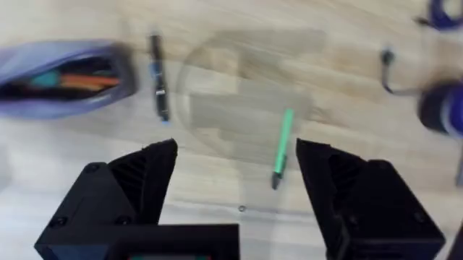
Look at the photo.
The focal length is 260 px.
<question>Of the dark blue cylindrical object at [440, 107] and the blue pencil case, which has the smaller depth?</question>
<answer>blue pencil case</answer>
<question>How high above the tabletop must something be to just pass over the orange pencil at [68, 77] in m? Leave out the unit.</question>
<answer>0.033</answer>
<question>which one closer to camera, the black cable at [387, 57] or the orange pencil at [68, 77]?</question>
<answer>orange pencil</answer>
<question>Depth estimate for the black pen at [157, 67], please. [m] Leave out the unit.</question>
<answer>0.393</answer>
